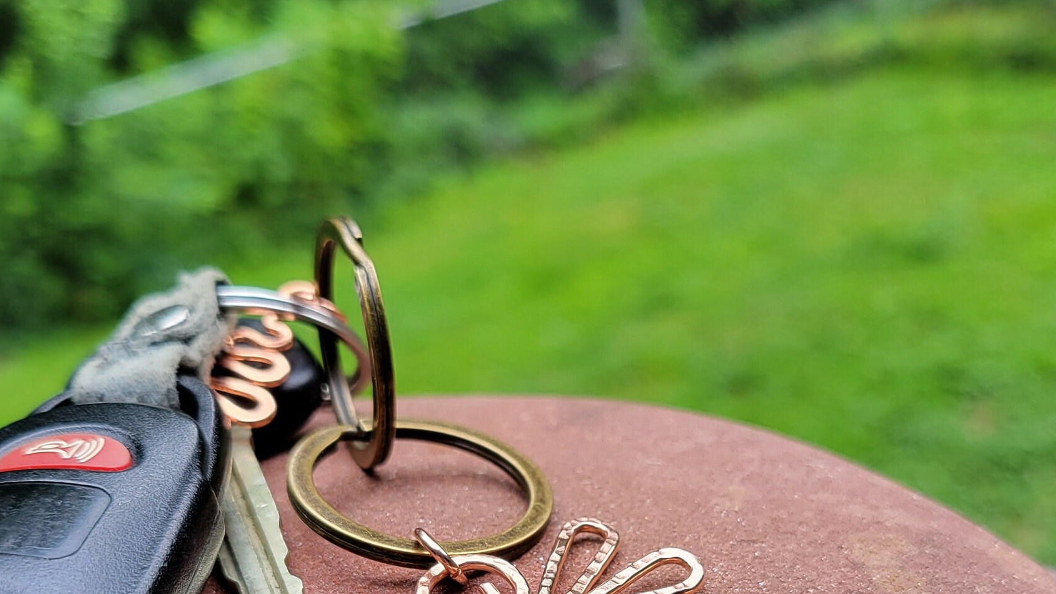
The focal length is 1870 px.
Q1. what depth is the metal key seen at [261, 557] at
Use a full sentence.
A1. The distance from the camera to the metal key seen at [261, 557] is 22.9 cm.

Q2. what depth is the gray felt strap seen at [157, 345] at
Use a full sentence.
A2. The distance from the camera to the gray felt strap seen at [157, 345] is 23.9 cm.

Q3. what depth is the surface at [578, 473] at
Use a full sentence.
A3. The distance from the camera to the surface at [578, 473] is 25.5 cm.

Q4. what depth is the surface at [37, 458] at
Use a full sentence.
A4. The distance from the camera to the surface at [37, 458] is 21.7 cm.

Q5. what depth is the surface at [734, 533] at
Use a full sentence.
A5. The distance from the camera to the surface at [734, 533] is 23.9 cm.

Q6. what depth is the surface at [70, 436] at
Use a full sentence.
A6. The distance from the camera to the surface at [70, 436] is 22.0 cm.

